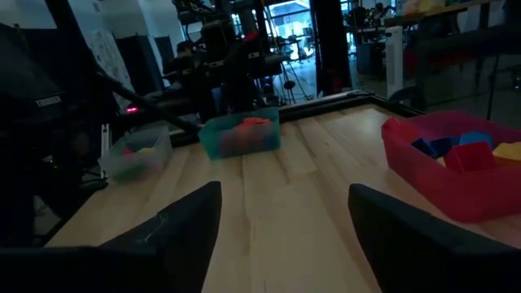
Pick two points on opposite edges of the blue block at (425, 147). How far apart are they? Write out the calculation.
True span ≈ 3.0 cm
Edge pixels: (416, 141), (435, 154)
Apparent span = √((435 - 416)² + (154 - 141)²) = 23 px
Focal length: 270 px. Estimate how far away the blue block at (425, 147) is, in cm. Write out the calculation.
Depth = focal length · true span / apparent span = 270 · 3.0 / 23 = 35.2 cm
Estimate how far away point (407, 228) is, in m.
0.070
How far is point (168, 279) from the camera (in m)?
0.061
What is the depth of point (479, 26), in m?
2.878
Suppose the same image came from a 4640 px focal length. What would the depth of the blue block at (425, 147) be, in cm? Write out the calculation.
Depth = focal length · true span / apparent span = 4640 · 3.0 / 23 = 605.2 cm
